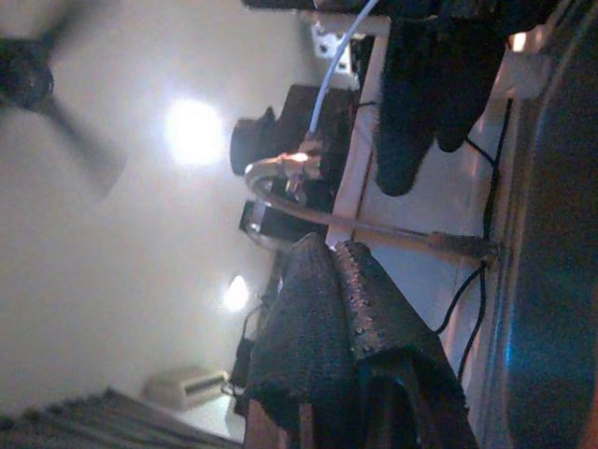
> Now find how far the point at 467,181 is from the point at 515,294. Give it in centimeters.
20.8
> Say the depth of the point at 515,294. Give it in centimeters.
44.6
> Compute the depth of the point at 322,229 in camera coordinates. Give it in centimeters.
61.5
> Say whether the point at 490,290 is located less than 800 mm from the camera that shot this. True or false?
true
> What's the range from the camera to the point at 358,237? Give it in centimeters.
58.4
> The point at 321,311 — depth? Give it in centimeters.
6.7
